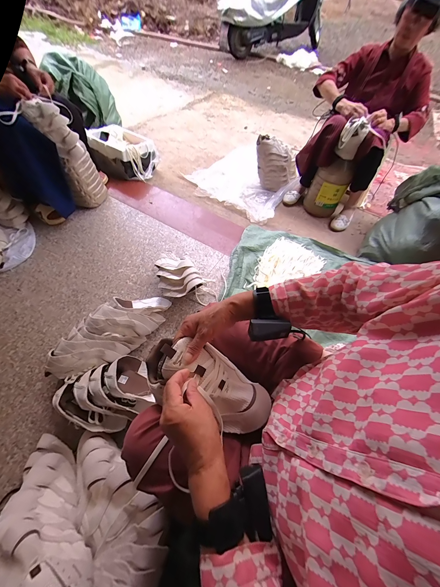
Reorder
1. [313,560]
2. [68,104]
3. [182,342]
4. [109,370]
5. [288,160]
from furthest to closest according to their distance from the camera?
[288,160]
[68,104]
[109,370]
[182,342]
[313,560]

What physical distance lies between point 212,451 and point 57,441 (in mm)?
677

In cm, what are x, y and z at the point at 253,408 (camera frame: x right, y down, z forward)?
(5.8, 19.6, 38.2)

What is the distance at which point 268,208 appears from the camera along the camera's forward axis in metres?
1.410

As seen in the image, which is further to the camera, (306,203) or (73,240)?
(306,203)

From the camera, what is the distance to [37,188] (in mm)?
1020

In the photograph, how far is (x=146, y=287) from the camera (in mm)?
1015

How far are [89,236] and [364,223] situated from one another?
172.4 cm

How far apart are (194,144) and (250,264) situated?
141.6 cm

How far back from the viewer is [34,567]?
0.428m

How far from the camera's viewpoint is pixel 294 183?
157.2 cm

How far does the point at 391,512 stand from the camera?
0.509 feet

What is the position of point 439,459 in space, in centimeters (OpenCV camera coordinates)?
(14.7, 11.1, 15.0)

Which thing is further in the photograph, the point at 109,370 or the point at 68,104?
the point at 68,104

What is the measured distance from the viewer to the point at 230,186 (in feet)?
4.842

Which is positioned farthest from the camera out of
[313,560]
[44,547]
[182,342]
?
[44,547]

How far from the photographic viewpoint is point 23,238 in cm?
112.5

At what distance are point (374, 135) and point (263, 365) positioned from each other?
1.281 metres

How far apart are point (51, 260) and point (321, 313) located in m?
1.218

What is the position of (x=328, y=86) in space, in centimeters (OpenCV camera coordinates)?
(62.9, -120.1, 129.9)

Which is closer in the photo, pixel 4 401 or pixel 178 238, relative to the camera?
pixel 4 401

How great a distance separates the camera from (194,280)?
2.722ft

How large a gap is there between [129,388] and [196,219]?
0.916 meters
